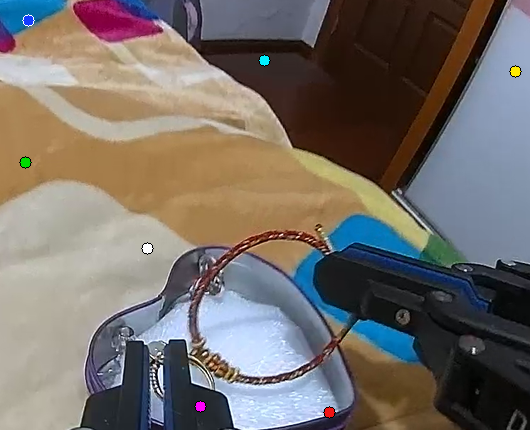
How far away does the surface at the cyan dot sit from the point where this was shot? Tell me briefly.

Close to 203.5 centimetres.

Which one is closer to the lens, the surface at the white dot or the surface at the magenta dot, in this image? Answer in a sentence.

The surface at the magenta dot is in front.

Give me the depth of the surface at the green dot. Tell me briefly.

Looks like 21.9 centimetres.

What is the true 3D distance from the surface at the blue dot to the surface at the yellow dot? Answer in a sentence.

My estimate is 107.1 centimetres.

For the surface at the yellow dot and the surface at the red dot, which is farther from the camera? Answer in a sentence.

I'd go with the surface at the yellow dot.

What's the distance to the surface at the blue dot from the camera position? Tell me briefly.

About 52.2 centimetres from the camera.

